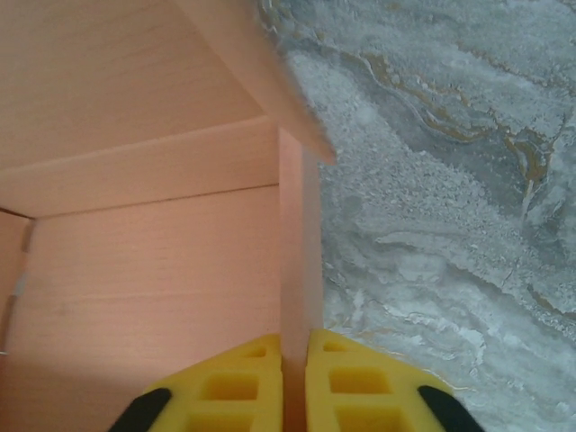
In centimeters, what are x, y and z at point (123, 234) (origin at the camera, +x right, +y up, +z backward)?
(-7.2, -0.8, -15.1)

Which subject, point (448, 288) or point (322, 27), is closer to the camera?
point (448, 288)

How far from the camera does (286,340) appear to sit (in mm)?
75

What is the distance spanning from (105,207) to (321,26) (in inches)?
6.61

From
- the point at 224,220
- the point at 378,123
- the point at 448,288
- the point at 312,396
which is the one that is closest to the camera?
the point at 312,396

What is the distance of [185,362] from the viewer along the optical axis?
0.133 meters

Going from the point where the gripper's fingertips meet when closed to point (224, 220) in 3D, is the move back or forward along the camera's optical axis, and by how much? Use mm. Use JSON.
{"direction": "forward", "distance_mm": 44}

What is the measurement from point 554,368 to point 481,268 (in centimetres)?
5.8

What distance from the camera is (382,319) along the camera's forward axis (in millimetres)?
187

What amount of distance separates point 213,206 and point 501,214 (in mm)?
153

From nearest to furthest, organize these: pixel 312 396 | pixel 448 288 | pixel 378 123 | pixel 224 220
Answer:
pixel 312 396, pixel 224 220, pixel 448 288, pixel 378 123

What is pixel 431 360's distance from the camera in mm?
181

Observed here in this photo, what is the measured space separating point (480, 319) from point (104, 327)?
180 mm

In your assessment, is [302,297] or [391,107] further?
[391,107]

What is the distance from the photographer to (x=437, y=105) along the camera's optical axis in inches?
8.01

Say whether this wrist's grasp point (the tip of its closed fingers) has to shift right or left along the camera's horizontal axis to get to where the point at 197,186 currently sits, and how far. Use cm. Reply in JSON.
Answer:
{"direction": "left", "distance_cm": 3.6}

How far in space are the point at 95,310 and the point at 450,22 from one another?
0.247m

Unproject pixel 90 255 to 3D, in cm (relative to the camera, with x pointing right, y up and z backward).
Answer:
(-8.8, -1.7, -15.5)

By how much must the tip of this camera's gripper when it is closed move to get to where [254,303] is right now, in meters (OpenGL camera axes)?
(-0.014, 0.004, -0.033)

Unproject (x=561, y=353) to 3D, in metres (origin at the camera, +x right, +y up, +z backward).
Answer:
(0.136, -0.069, -0.174)

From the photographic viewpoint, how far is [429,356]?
181 mm

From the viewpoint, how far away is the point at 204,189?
0.452ft

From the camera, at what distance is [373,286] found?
19.0 cm

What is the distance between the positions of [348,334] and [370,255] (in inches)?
1.74

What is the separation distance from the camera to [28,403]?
0.149 m

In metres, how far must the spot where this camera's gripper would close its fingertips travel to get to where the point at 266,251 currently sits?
0.043
